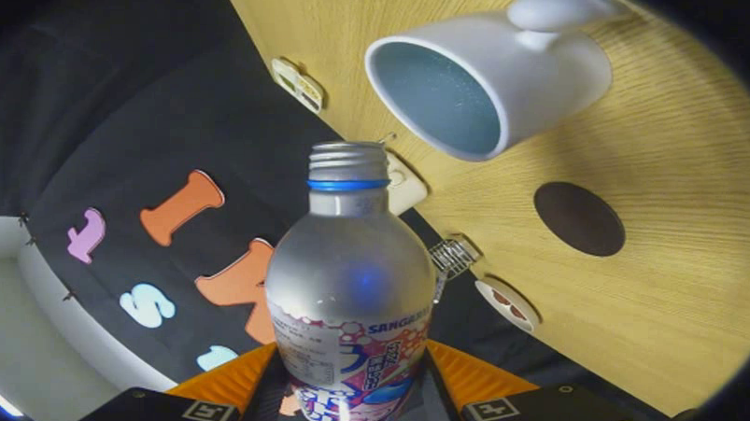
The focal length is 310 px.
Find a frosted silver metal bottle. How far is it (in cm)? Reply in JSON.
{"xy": [348, 283], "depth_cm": 9.1}
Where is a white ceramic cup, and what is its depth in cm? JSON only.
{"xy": [486, 75], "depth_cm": 6.8}
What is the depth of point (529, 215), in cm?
25.5
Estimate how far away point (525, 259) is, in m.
0.33
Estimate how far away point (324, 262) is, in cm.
9.4
